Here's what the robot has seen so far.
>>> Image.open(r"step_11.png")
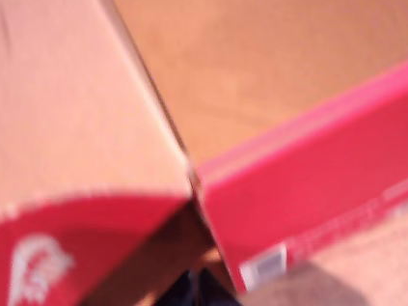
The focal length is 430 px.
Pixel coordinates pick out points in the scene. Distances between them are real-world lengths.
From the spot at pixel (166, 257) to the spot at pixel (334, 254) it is 8.1 centimetres.
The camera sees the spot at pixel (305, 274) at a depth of 20.1 centimetres.
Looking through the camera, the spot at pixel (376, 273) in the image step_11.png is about 19.6 centimetres away.
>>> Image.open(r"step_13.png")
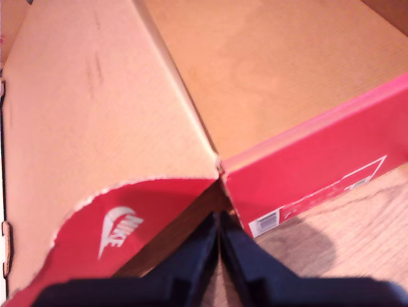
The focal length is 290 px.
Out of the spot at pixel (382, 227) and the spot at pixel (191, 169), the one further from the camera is the spot at pixel (382, 227).
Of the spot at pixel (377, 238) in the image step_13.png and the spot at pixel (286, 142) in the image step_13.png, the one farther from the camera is the spot at pixel (377, 238) in the image step_13.png.
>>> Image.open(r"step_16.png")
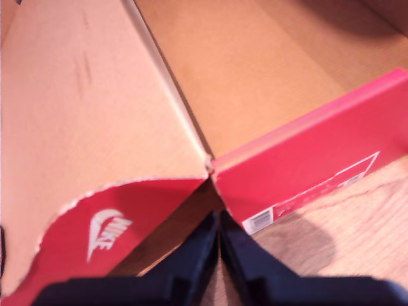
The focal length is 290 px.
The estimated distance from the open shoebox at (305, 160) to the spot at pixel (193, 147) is 5.2 centimetres.
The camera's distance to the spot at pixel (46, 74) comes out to 20.6 centimetres.
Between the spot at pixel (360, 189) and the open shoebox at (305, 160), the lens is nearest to the open shoebox at (305, 160).
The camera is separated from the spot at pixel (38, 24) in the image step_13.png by 26.9 centimetres.
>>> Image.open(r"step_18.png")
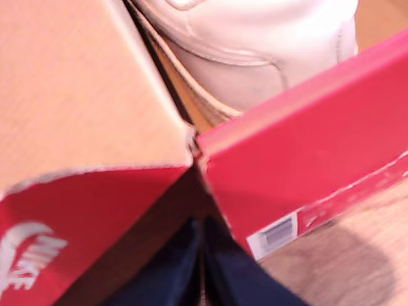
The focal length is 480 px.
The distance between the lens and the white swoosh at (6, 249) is 9.5 centimetres.
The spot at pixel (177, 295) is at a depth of 9.1 centimetres.
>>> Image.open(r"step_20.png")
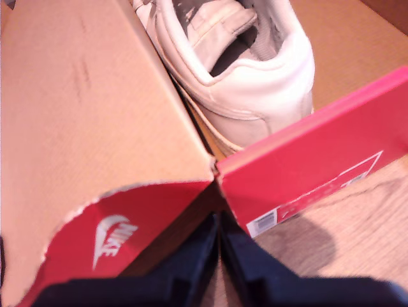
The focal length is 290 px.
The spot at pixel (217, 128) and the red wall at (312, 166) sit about 6.7 centimetres from each other.
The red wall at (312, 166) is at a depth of 13.6 centimetres.
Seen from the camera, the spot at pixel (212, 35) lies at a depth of 21.0 centimetres.
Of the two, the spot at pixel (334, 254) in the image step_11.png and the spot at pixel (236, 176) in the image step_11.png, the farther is the spot at pixel (334, 254) in the image step_11.png.
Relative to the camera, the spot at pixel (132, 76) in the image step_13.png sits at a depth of 14.4 centimetres.
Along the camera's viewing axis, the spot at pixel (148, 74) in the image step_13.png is 13.7 centimetres out.
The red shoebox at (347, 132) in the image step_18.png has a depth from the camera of 12.6 centimetres.
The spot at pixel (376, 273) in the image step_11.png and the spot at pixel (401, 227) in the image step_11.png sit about 2.6 centimetres from each other.
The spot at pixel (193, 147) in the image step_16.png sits 10.5 centimetres from the camera.
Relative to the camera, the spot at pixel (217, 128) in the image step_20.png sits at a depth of 18.1 centimetres.
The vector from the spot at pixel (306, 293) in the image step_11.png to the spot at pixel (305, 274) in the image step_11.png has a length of 0.9 centimetres.
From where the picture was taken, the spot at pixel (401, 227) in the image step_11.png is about 20.6 centimetres away.
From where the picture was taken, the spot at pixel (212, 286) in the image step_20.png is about 10.9 centimetres away.
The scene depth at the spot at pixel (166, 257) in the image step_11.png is 21.5 centimetres.
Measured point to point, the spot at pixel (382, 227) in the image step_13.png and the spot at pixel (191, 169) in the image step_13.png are 15.4 centimetres apart.
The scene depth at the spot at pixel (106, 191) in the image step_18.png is 9.2 centimetres.
